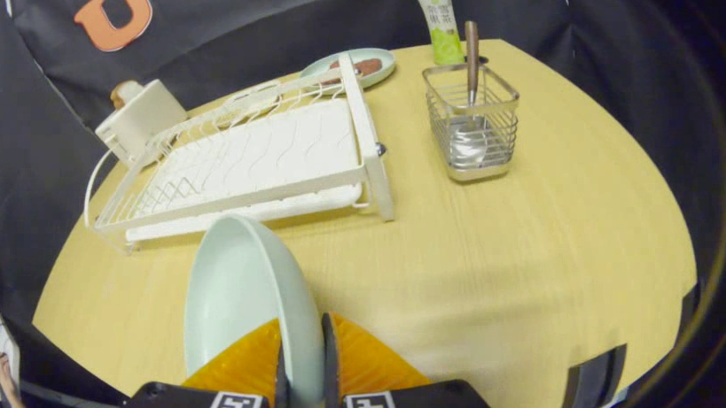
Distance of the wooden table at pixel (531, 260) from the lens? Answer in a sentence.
Measured from the camera, the wooden table at pixel (531, 260) is 20.8 cm away.
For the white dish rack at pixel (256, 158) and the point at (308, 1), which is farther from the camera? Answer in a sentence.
Between the point at (308, 1) and the white dish rack at pixel (256, 158), the one that lies farther from the camera is the point at (308, 1).
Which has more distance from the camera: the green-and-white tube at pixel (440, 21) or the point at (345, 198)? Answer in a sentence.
In terms of distance to the camera, between the point at (345, 198) and the green-and-white tube at pixel (440, 21) the larger belongs to the green-and-white tube at pixel (440, 21).
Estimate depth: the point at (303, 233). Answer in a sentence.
Measured from the camera, the point at (303, 233) is 28.3 cm away.
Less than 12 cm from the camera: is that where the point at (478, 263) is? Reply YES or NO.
NO
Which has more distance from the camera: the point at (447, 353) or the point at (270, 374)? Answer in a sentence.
Comparing the point at (447, 353) and the point at (270, 374), the more distant object is the point at (447, 353).
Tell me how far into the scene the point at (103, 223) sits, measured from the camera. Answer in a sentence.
In camera coordinates, the point at (103, 223) has a depth of 26.8 cm.
